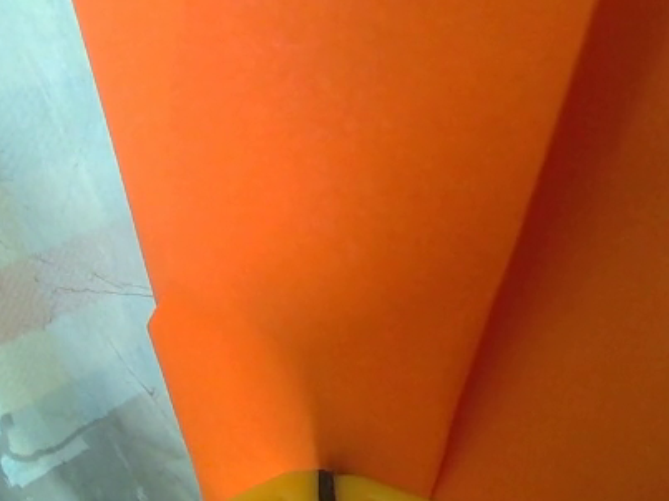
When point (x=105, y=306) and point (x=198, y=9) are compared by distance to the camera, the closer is point (x=198, y=9).
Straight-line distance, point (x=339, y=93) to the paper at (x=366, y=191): 1 cm.
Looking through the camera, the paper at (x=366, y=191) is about 7 cm away.
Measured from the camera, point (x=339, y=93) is 6 cm away.
